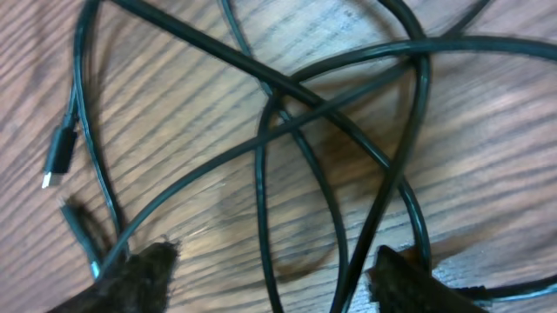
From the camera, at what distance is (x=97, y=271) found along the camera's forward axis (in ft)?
0.511

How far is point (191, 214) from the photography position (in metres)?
0.145

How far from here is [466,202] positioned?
0.374 ft

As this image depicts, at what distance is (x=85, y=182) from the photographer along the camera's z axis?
157 mm

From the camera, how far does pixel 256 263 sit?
141 mm

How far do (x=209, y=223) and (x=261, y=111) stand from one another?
0.206 ft

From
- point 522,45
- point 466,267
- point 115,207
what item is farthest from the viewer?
point 115,207

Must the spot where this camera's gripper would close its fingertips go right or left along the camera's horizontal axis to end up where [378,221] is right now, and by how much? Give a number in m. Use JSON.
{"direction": "right", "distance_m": 0.039}

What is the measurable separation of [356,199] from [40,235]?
190 mm

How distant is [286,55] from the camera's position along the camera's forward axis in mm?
120

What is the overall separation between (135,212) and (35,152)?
0.071m

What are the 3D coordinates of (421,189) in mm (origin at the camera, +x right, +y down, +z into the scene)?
(61, 15, 117)

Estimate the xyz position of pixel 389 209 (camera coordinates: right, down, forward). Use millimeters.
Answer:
(49, 24, 121)

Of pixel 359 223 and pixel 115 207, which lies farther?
pixel 115 207

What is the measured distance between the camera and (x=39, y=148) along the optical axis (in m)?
0.161

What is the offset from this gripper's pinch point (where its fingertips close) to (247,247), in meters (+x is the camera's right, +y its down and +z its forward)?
(-0.014, 0.011, 0.046)

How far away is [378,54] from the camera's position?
0.350 ft

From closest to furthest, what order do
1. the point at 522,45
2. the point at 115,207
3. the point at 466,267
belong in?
the point at 522,45 < the point at 466,267 < the point at 115,207

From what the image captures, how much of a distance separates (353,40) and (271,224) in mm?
89

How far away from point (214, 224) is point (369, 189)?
0.077 meters

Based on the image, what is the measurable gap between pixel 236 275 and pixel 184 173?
0.193 ft

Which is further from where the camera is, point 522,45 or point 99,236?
point 99,236

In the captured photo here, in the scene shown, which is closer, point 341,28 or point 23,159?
point 341,28

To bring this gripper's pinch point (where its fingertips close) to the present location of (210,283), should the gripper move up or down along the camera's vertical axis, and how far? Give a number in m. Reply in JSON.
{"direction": "down", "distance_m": 0.034}

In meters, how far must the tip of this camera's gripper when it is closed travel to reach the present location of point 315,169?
0.044

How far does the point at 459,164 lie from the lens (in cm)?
11.2

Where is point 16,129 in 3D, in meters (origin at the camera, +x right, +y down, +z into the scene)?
(-0.150, -0.015, 0.162)
